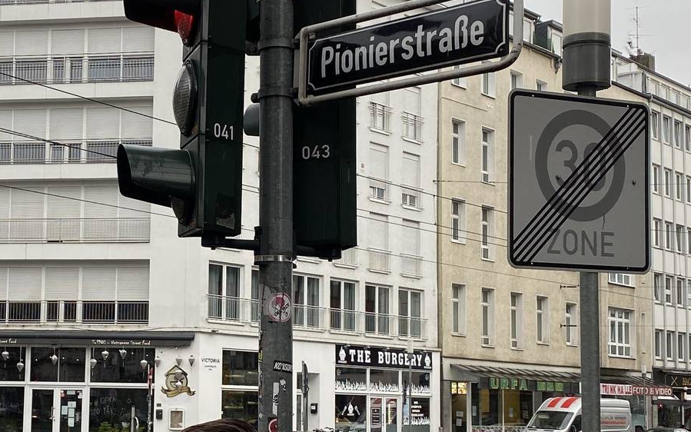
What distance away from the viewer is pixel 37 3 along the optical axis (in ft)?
151

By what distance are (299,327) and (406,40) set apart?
4493cm

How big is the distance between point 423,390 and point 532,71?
62.9ft

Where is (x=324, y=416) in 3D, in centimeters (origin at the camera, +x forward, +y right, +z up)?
(4941, -83, -805)

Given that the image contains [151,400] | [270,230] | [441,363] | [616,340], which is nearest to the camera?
[270,230]

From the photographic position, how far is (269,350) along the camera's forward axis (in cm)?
431

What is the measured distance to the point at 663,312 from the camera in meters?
73.4

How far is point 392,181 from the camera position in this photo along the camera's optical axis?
54.7 meters

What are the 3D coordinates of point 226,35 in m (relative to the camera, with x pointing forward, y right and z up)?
(4.38, -0.42, 0.64)

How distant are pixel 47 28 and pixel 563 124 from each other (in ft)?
143

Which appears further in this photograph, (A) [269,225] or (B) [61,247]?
(B) [61,247]

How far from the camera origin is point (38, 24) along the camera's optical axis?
45953 mm

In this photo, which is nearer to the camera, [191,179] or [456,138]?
[191,179]

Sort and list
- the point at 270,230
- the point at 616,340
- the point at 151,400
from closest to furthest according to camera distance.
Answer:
the point at 270,230 < the point at 151,400 < the point at 616,340

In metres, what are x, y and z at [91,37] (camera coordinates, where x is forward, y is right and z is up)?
(46.09, -9.59, 6.80)

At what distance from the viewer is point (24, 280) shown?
148ft

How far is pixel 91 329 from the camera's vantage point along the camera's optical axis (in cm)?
4445

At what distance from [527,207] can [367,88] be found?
73cm

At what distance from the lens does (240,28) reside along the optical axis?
4423 mm

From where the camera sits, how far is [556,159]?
4.60 meters

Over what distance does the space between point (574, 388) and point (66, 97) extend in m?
28.8

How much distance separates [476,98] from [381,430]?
17412 mm

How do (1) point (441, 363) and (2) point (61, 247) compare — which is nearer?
(2) point (61, 247)
